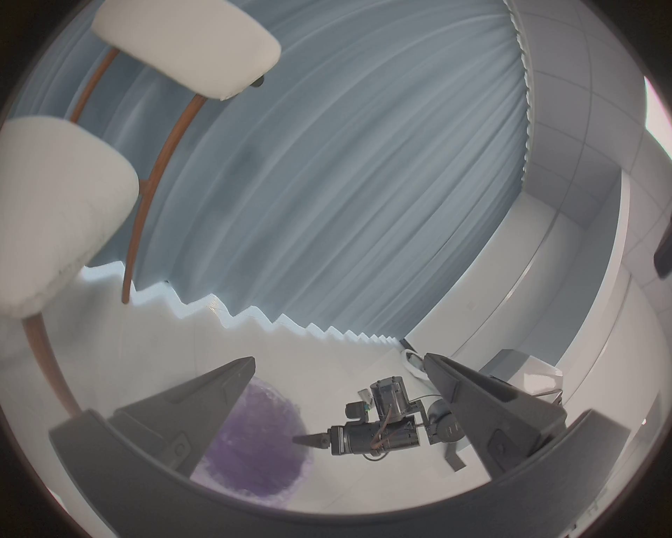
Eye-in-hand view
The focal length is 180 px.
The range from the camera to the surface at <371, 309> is 127.0 cm.
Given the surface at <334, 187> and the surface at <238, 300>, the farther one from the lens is the surface at <238, 300>.
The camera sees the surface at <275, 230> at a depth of 64.9 cm.
